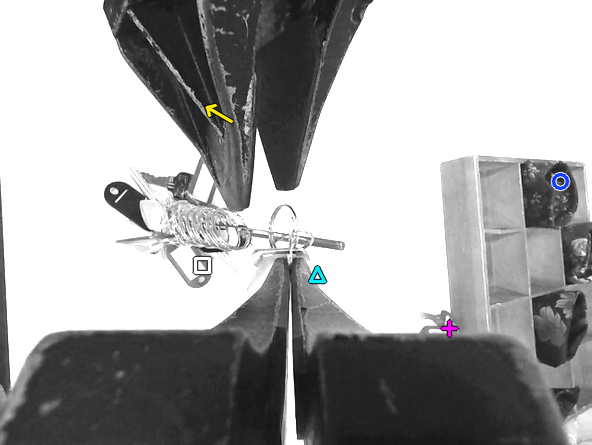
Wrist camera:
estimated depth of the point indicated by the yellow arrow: 12 centimetres
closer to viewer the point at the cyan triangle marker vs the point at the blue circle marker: the point at the cyan triangle marker
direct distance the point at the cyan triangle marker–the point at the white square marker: 12 centimetres
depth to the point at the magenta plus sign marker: 43 centimetres
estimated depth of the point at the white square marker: 28 centimetres
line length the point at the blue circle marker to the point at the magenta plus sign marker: 23 centimetres
